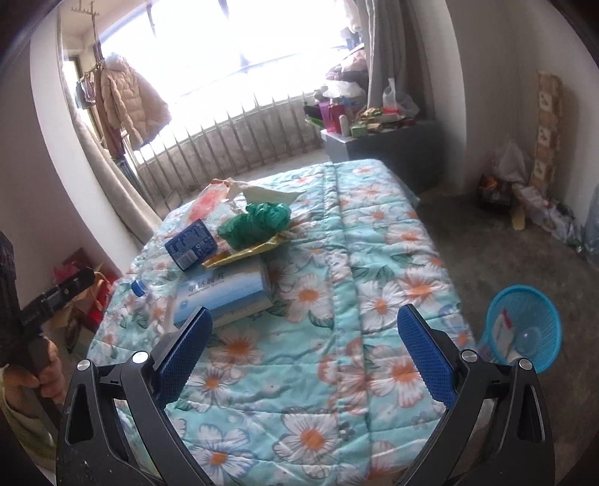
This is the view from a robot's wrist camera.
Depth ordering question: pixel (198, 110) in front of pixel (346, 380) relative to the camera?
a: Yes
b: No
b
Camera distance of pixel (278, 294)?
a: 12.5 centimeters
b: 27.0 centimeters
b
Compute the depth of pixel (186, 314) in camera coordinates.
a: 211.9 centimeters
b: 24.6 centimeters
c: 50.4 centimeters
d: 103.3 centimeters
b
